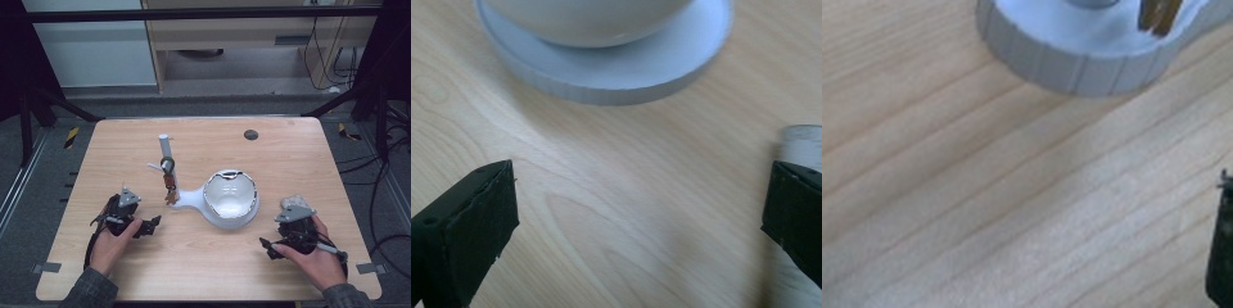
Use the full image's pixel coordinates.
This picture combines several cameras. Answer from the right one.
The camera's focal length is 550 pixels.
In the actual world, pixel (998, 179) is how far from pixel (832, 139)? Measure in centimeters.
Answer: That's roughly 4.3 cm.
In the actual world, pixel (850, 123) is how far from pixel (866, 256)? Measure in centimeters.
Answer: That's roughly 3.6 cm.
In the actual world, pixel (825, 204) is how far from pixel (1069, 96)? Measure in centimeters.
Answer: That's roughly 7.0 cm.
